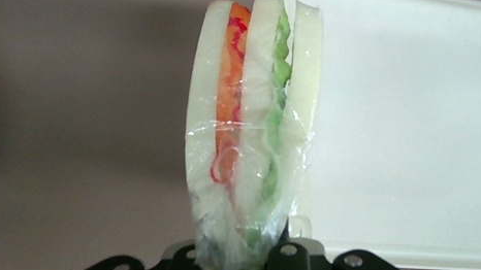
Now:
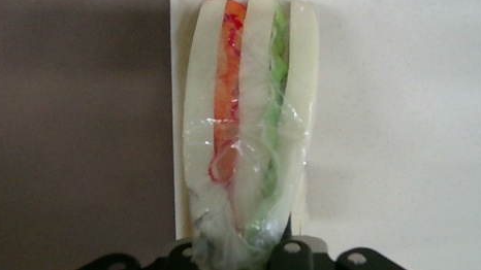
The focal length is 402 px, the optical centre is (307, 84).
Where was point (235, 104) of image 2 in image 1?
moved
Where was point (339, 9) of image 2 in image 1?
[360, 43]
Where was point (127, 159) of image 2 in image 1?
hidden
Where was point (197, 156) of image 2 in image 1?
moved
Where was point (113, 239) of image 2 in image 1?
hidden
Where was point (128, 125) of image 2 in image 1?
hidden
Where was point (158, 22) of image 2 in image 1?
hidden
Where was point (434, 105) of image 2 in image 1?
[406, 101]
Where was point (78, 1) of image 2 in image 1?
hidden
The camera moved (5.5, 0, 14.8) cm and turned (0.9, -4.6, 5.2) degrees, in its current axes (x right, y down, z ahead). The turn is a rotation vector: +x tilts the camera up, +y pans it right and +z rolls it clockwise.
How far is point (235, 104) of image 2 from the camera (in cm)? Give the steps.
In image 1: it moved, so can't triangulate
Estimated depth: about 14.0 cm
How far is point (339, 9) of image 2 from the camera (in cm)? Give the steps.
In image 1: (360, 43)
Lens distortion: small
Corrected for the turn = (360, 43) rotated by (-0.9, 4.6, -5.2) degrees = (389, 43)
Parallax in x = 389 - 339 = 50 px
Pixels from centre = 389 - 307 = 82 px
Depth = (focal length * move right - pixels from centre * move ahead) / parallax = (402 * 5.5 - 82 * 14.8) / 50 = (2211 - 1213.6) / 50 = 997.4 / 50 = 19.9 cm
